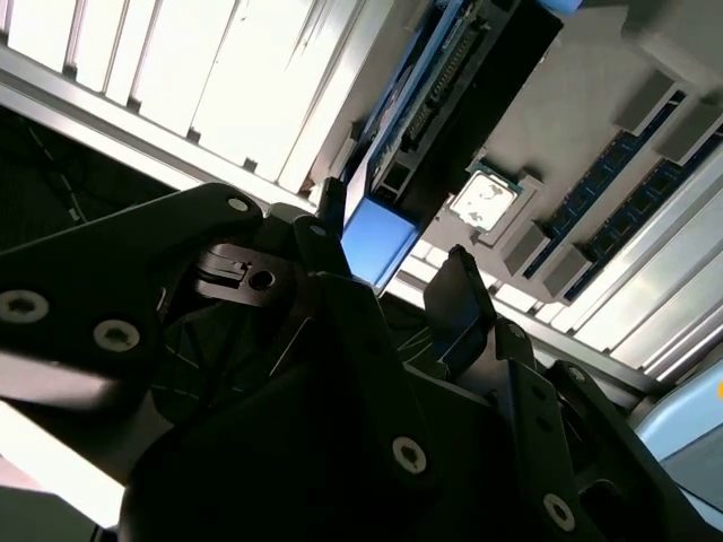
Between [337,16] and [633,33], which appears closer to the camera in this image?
[633,33]

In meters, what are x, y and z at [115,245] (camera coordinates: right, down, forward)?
(-0.043, -0.004, 0.077)

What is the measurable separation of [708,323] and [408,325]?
3.489ft

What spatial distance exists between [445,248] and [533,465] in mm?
251

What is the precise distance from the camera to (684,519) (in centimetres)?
8.4

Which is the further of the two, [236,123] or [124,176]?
[124,176]

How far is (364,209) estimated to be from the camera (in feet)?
0.46

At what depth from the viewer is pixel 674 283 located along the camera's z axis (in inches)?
13.23

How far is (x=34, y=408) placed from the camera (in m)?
0.06

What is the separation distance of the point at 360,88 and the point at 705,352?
1.159ft

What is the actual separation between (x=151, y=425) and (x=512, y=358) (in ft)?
0.27

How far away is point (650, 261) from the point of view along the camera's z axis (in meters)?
0.33

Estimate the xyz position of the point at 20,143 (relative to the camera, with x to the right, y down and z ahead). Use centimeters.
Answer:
(-86.4, -31.8, 112.5)

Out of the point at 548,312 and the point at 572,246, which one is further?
the point at 548,312

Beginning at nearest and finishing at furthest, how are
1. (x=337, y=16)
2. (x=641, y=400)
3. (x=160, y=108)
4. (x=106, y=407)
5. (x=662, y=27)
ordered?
(x=106, y=407), (x=662, y=27), (x=337, y=16), (x=160, y=108), (x=641, y=400)

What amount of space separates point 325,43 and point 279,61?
30 millimetres

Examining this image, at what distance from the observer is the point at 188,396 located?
152.6cm

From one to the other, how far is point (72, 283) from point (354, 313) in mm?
47

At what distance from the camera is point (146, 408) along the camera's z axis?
6.8 centimetres

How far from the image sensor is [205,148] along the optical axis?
29.2 cm

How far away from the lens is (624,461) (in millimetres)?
95

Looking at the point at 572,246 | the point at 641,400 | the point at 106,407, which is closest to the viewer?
the point at 106,407

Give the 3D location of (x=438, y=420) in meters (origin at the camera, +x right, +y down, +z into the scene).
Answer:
(0.015, 0.028, 0.083)
